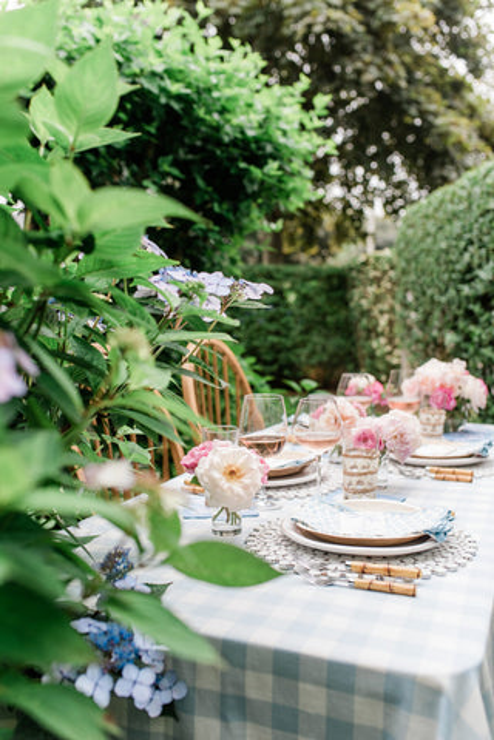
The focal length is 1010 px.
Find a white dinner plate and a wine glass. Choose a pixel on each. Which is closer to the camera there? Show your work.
White dinner plate: at (355, 548), depth ≈ 158.6 cm
Wine glass: at (263, 432), depth ≈ 192.3 cm
Depths: 158.6 < 192.3
Closer: white dinner plate
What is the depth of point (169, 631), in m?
1.05
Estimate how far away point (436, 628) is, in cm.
137.0
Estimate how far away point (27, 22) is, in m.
1.07
